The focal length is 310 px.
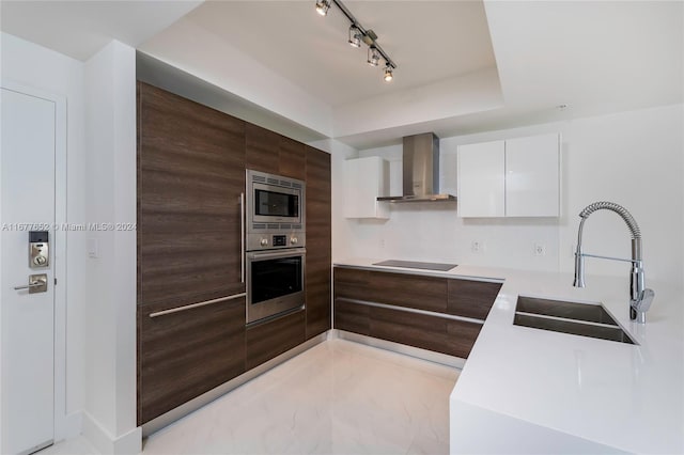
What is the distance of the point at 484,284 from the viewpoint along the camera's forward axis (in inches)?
102

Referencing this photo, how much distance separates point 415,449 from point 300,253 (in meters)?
1.79

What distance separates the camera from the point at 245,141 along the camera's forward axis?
241 centimetres

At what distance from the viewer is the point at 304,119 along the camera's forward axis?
303 centimetres

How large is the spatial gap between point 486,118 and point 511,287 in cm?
158

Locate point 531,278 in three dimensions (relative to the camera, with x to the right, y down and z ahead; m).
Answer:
(1.51, 0.40, 2.44)

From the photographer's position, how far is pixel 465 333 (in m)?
2.66

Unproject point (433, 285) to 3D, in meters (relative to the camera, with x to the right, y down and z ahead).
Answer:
(0.84, 0.53, 2.81)

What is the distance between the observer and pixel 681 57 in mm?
1732

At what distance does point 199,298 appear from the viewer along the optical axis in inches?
81.3

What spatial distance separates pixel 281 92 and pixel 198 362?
7.51ft

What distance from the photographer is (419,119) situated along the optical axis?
2.88m

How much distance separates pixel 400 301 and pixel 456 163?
1541 mm

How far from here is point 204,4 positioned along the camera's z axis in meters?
1.88

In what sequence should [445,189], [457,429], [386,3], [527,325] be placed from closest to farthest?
[457,429] < [527,325] < [386,3] < [445,189]

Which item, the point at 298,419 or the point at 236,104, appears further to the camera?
the point at 236,104

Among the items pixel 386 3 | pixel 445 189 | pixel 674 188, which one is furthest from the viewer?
pixel 445 189

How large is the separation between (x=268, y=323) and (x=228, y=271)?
647 millimetres

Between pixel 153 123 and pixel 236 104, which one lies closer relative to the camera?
pixel 153 123

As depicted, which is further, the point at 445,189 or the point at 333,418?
the point at 445,189

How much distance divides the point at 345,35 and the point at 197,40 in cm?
101

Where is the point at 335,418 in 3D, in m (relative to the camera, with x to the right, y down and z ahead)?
(-0.05, 1.29, 2.06)

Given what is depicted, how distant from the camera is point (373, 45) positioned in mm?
2113
